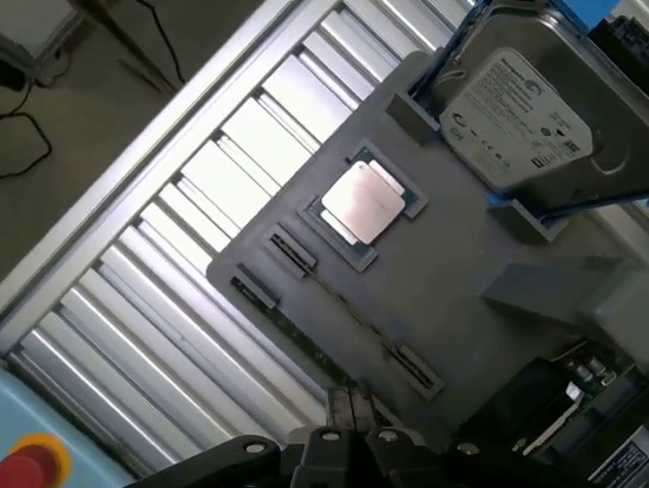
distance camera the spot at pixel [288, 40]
315 mm.
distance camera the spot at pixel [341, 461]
94 mm.
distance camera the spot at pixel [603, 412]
315 mm.
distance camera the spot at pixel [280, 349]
309 mm.
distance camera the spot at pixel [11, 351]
309 mm.
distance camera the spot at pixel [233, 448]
99 mm.
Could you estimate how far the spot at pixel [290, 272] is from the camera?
304 mm.
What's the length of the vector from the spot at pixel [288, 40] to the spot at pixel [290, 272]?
155 mm.
